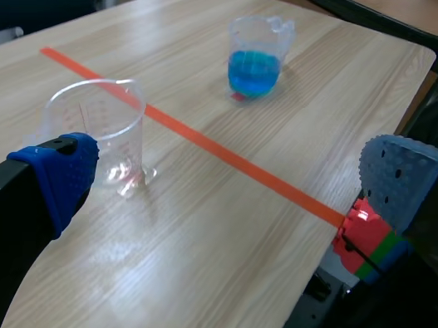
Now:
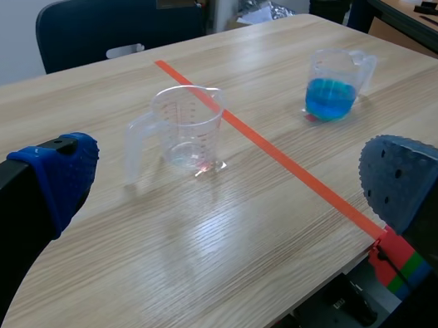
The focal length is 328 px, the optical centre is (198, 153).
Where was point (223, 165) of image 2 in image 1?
[155, 173]
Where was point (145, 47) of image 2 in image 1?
[25, 32]
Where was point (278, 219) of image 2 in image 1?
[233, 229]
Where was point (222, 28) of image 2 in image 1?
[112, 2]
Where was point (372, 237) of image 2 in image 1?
[334, 225]
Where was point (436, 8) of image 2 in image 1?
out of view
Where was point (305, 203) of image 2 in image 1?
[257, 201]
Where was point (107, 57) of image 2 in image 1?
out of view
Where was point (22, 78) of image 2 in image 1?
out of view
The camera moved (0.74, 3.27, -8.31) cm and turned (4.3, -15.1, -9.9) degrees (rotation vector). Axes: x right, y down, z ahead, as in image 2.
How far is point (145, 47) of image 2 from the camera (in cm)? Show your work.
Same point in image 1: (25, 32)
Lens distortion: small
Corrected for the turn = (25, 32) rotated by (-4.3, 15.1, 9.9) degrees = (145, 51)
Disparity in y = 51 − 47 = 4 px, too small to triangulate
Depth by eye ≈ 92.5 cm
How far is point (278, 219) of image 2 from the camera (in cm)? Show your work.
Same point in image 1: (233, 229)
Lens distortion: small
Corrected for the turn = (233, 229) rotated by (-4.3, 15.1, 9.9) degrees = (309, 274)
Disparity in y = 274 − 219 = 55 px
Pixels from centre = 274 − 153 = 121 px
Depth = (focal length × move down − pixels from centre × move ahead) ÷ disparity = (328 × 3.27 − 121 × (-8.31)) ÷ 55 = (1072.56 − (-1005.51)) ÷ 55 = 2078.07 ÷ 55 = 37.8 cm
